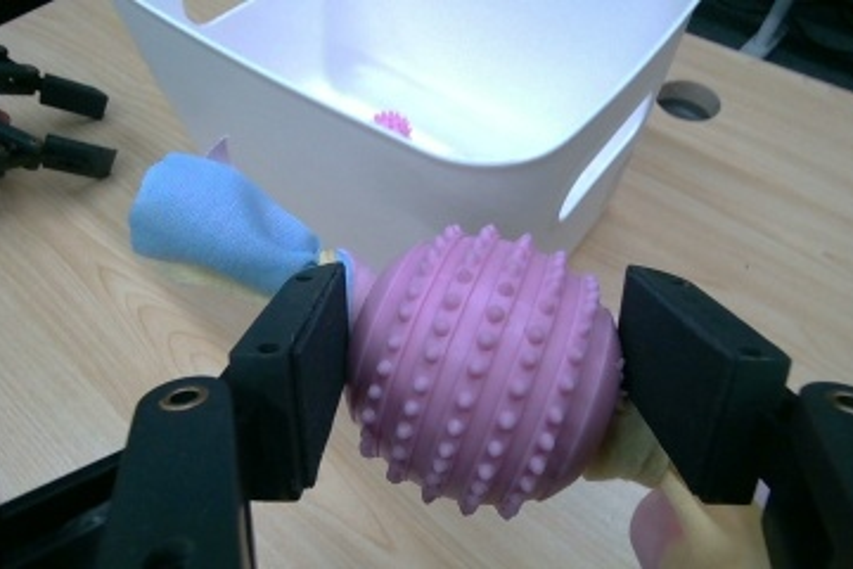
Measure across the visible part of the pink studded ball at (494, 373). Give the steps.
Actual span ≈ 5.0 cm
Opposite edges: (353, 327), (610, 412)
Apparent span = √((610 − 353)² + (412 − 327)²) = 271 px
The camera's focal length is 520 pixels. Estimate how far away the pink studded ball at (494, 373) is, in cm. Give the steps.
Distance from the camera = focal length × actual span / apparent span = 520 × 5.0 / 271 = 9.6 cm
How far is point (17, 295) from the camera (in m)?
0.312
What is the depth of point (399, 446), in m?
0.092
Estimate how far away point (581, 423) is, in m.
0.090
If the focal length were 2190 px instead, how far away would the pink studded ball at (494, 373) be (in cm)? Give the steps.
Distance from the camera = focal length × actual span / apparent span = 2190 × 5.0 / 271 = 40.4 cm
